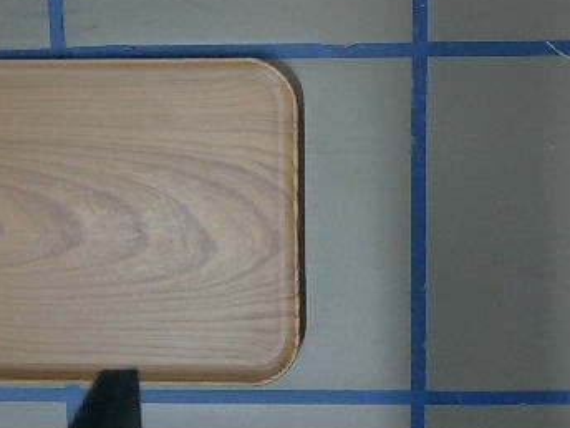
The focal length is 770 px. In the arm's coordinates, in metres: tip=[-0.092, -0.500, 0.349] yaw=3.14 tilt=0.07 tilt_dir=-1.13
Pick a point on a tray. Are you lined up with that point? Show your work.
Tray: pixel (63, 219)
Spot straight below the gripper: (348, 168)
Gap right in the picture ≈ -0.198 m
Gap up in the picture ≈ -0.031 m
Picture right, in the arm's axes = (cos(yaw), sin(yaw)) = (cos(3.14), sin(3.14)) = (-1.000, 0.002)
Picture up, in the arm's axes = (-sin(yaw), cos(yaw)) = (-0.002, -1.000)
Move = gap right × picture right + gap up × picture up = -0.198 × (-1.000, 0.002) + (-0.031) × (-0.002, -1.000) = (0.198, 0.031) m
Goal = tip + move = (-0.092, -0.500) + (0.198, 0.031) = (0.106, -0.469) m
Length of the move = √(0.198² + 0.031²) = 0.200 m
Lined up (within 0.02 m)? 0.200 ≥ 0.02, so no
